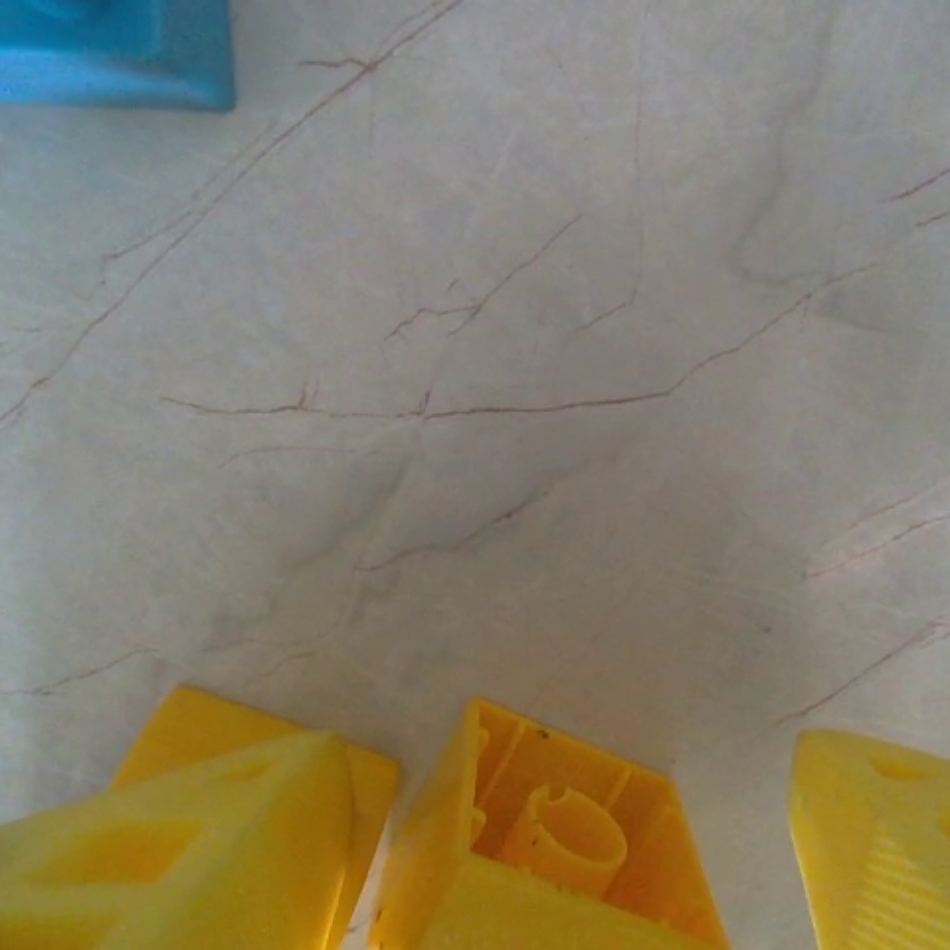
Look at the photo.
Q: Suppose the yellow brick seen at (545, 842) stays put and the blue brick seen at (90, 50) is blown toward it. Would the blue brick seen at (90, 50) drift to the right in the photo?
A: yes
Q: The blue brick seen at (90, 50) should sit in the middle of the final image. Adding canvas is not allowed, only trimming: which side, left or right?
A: right
